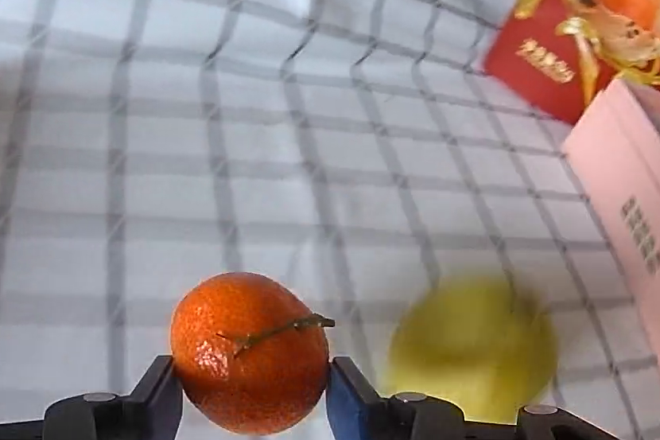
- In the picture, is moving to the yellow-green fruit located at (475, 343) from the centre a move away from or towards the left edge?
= away from
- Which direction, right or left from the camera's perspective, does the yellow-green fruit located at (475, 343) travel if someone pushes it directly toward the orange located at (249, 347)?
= left
